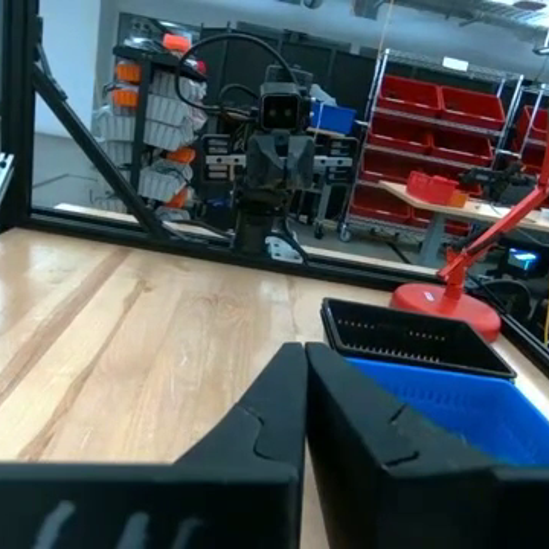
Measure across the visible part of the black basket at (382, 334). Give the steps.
Physical size ≈ 15.9 cm
Edges: (323, 325), (494, 351)
Apparent size = √((494 − 323)² + (351 − 325)²) = 173 px
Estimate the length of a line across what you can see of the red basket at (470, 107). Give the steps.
Physical size ≈ 45.5 cm
Edges: (443, 103), (503, 113)
Apparent size = √((503 − 443)² + (113 − 103)²) = 61 px
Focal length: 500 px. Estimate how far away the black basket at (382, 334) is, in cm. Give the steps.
Distance = focal length × physical size ÷ apparent size = 500 × 15.9 ÷ 173 = 46.0 cm
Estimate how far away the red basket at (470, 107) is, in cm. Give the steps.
Distance = focal length × physical size ÷ apparent size = 500 × 45.5 ÷ 61 = 373.0 cm
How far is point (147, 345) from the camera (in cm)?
47.7
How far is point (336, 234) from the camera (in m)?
3.991
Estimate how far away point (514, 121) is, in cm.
380.4
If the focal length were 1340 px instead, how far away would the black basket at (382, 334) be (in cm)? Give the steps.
Distance = focal length × physical size ÷ apparent size = 1340 × 15.9 ÷ 173 = 123.2 cm
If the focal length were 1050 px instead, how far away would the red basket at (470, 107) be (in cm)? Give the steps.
Distance = focal length × physical size ÷ apparent size = 1050 × 45.5 ÷ 61 = 783.2 cm
